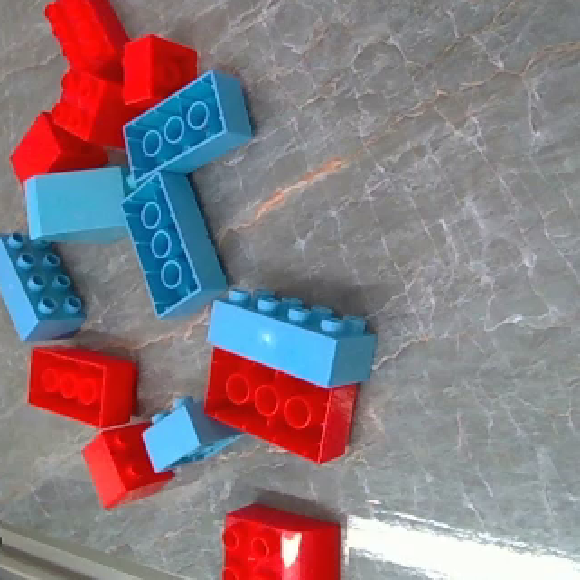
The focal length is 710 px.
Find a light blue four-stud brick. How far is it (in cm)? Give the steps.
Position in the image: (73, 206)
Endpoints: (28, 212), (120, 203)
Apparent span = sqrt((120 - 28)^2 + (212 - 203)^2) = 92 px
True span: about 4.5 cm
Distance from the camera = focal length * true span / apparent span = 710 * 4.5 / 92 = 34.7 cm
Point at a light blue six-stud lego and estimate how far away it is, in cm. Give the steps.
Position in the image: (37, 290)
Endpoints: (12, 233), (59, 339)
Apparent span = sqrt((59 - 12)^2 + (339 - 233)^2) = 116 px
True span: about 6.7 cm
Distance from the camera = focal length * true span / apparent span = 710 * 6.7 / 116 = 41.0 cm
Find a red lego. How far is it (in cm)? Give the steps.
Position in the image: (280, 555)
Endpoints: (222, 543), (338, 571)
Apparent span = sqrt((338 - 222)^2 + (571 - 543)^2) = 119 px
True span: about 5.0 cm
Distance from the camera = focal length * true span / apparent span = 710 * 5.0 / 119 = 29.8 cm
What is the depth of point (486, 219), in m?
0.27
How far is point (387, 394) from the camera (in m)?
0.28
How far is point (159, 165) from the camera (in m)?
0.35
